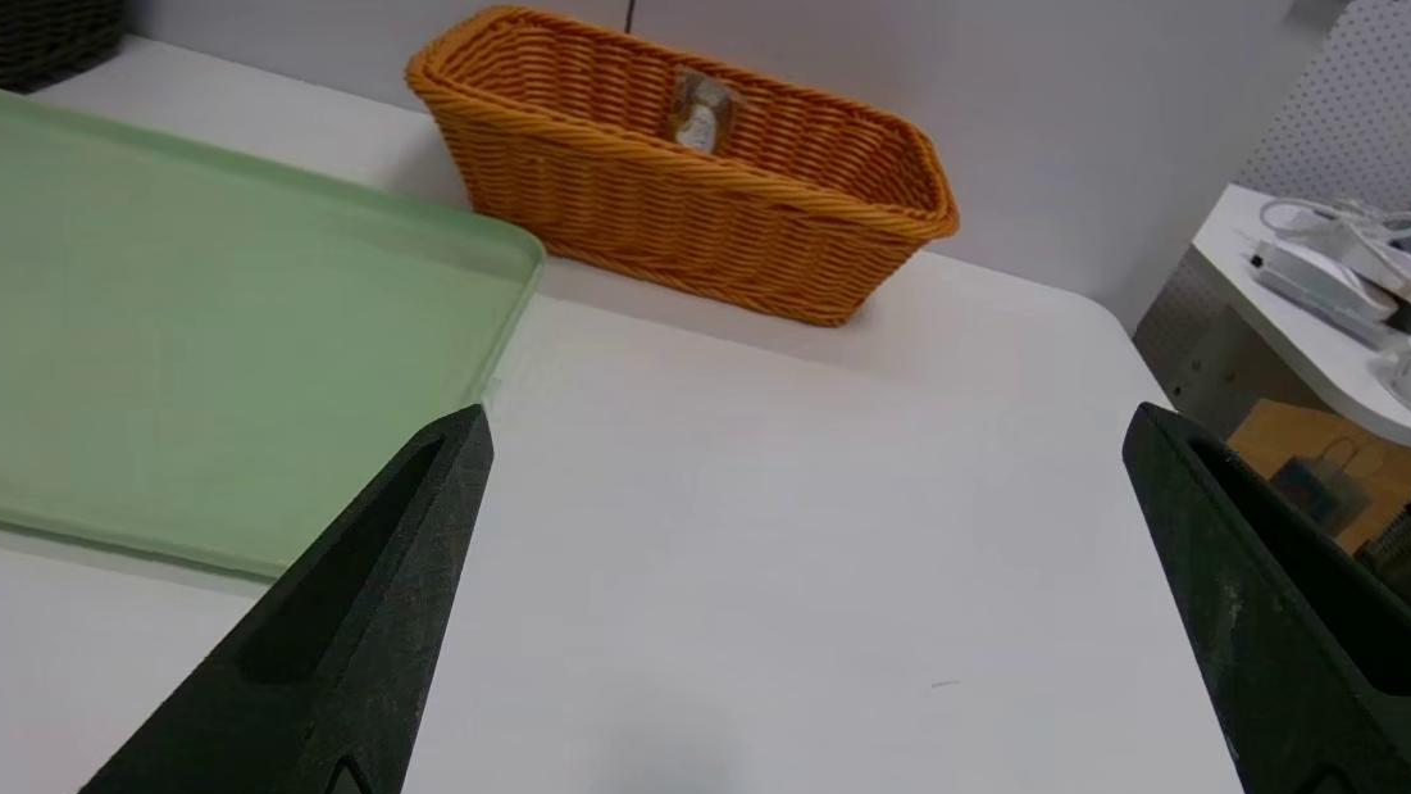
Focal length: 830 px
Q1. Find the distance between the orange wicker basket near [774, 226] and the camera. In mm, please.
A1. 436 millimetres

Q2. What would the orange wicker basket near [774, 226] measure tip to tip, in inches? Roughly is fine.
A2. 10 inches

